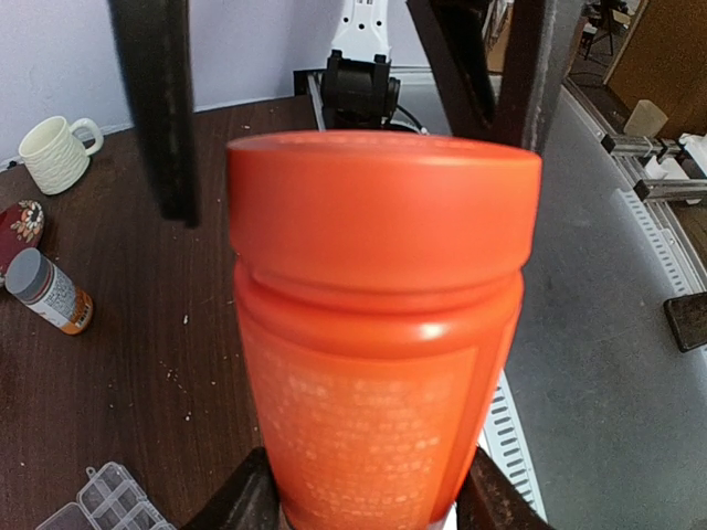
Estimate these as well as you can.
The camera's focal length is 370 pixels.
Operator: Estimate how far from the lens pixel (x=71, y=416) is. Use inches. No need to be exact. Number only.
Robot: 12
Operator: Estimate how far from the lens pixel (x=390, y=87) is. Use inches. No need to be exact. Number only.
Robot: 15
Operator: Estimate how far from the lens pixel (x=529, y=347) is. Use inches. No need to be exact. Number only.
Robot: 14
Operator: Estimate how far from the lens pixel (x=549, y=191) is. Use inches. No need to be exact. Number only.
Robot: 19
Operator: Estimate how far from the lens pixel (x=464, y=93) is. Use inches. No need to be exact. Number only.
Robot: 3
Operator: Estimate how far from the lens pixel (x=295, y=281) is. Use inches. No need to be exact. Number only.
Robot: 2
